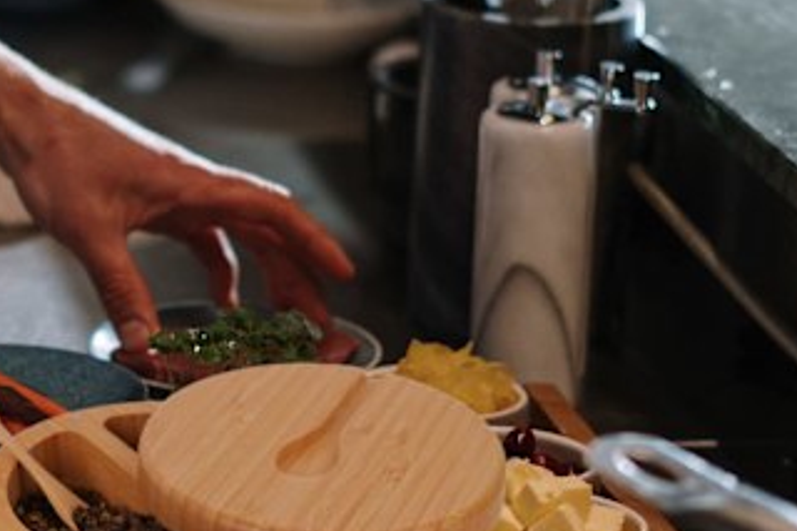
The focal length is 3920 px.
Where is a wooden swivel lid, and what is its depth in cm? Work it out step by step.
Pixel: (322, 472)
Edge pixels: (140, 459), (501, 482)
Size in the image = √((501 - 140)² + (482 - 459)²) = 362 px
True size ≈ 16.0 cm
Distance from the camera = focal length · true size / size in the image = 3920 · 16.0 / 362 = 173.3 cm
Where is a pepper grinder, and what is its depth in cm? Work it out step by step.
Pixel: (534, 238)
Edge pixels: (534, 380), (536, 76)
Size in the image = √((536 - 534)² + (380 - 76)²) = 304 px
True size ≈ 15.8 cm
Distance from the camera = focal length · true size / size in the image = 3920 · 15.8 / 304 = 203.7 cm
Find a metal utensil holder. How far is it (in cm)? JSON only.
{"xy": [457, 130], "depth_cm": 212.0}
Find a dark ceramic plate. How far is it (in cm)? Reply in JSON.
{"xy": [11, 360], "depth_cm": 201.5}
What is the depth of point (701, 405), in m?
2.097
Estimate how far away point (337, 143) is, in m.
2.610
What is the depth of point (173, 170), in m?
2.070
